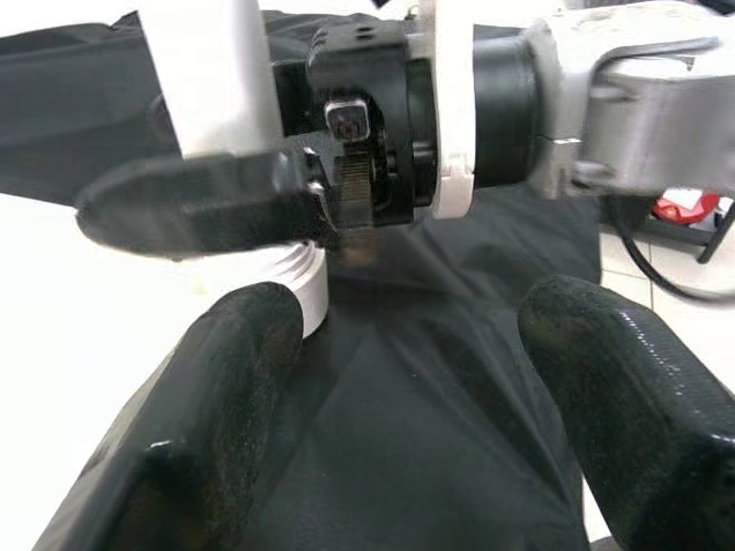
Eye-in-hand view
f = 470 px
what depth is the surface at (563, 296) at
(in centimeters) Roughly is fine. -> 8 centimeters.
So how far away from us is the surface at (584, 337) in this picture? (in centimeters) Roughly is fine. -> Its depth is about 7 centimeters.
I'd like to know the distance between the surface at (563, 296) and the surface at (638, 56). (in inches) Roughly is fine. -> My estimate is 3 inches.
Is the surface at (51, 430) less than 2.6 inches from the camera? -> no
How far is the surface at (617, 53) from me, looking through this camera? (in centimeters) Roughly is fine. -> The depth is 12 centimeters.
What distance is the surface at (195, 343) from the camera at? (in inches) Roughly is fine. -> Depth: 3 inches.
